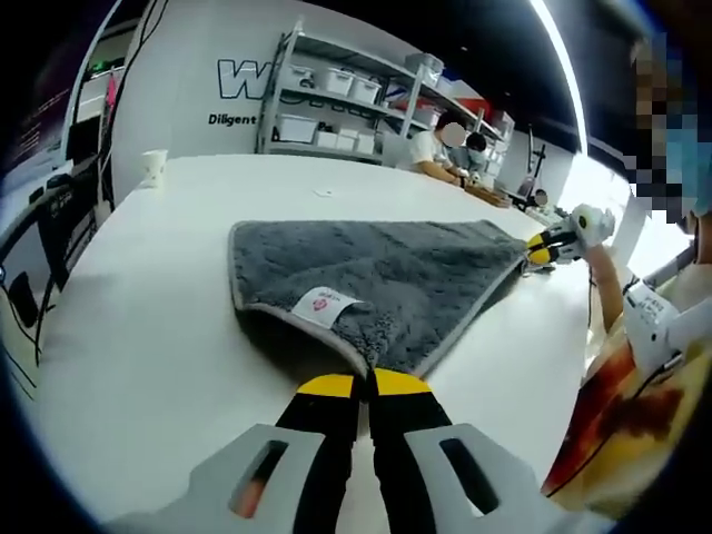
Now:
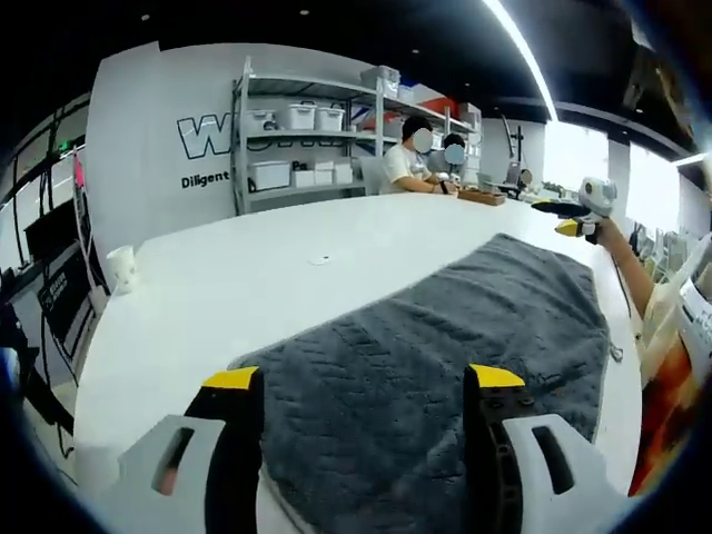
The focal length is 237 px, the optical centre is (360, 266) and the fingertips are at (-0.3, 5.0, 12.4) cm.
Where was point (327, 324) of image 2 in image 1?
[315, 221]
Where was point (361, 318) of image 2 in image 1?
[342, 225]
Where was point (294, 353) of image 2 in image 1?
[285, 227]
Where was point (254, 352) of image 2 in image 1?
[254, 223]
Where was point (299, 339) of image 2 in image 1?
[291, 223]
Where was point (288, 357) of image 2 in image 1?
[280, 228]
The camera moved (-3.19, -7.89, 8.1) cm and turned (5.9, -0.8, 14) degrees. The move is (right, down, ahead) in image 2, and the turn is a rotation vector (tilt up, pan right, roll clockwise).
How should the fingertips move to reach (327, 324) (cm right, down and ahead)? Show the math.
Match in image 1: (315, 221)
Lens distortion: small
Corrected for the turn = (315, 221) rotated by (-5.9, 0.8, -14) degrees = (312, 257)
Disparity in y = 257 − 324 = -67 px
Pixels from centre = 257 − 266 = -9 px
Depth = (focal length × move down − pixels from centre × move ahead) ÷ disparity = (237 × (-7.89) − (-9) × 8.1) ÷ (-67) = (-1869.93 − (-72.9)) ÷ (-67) = -1797.03 ÷ (-67) = 26.8 cm
Right of the camera = (x − centre x) × depth ÷ focal length = (327 − 360) × 26.8 ÷ 237 = -3.7 cm
Down from the camera = (y − centre y) × depth ÷ focal length = (324 − 266) × 26.8 ÷ 237 = 6.6 cm
Offset = (right, down, depth) − fingertips = (-3.7, 6.6, 26.8) − (-0.3, 5.0, 12.4) = (-3.4, 1.6, 14.4) cm
Between the fingers? no
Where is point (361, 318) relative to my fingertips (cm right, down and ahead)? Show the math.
Match in image 1: (342, 225)
Lens distortion: small
Corrected for the turn = (342, 225) rotated by (-5.9, 0.8, -14) degrees = (339, 255)
Disparity in y = 255 − 318 = -63 px
Pixels from centre = 255 − 266 = -11 px
Depth = (focal length × move down − pixels from centre × move ahead) ÷ disparity = (237 × (-7.89) − (-11) × 8.1) ÷ (-63) = (-1869.93 − (-89.1)) ÷ (-63) = -1780.83 ÷ (-63) = 28.3 cm
Right of the camera = (x − centre x) × depth ÷ focal length = (361 − 360) × 28.3 ÷ 237 = 0.1 cm
Down from the camera = (y − centre y) × depth ÷ focal length = (318 − 266) × 28.3 ÷ 237 = 6.2 cm
Offset = (right, down, depth) − fingertips = (0.1, 6.2, 28.3) − (-0.3, 5.0, 12.4) = (0.4, 1.2, 15.9) cm
Between the fingers? no
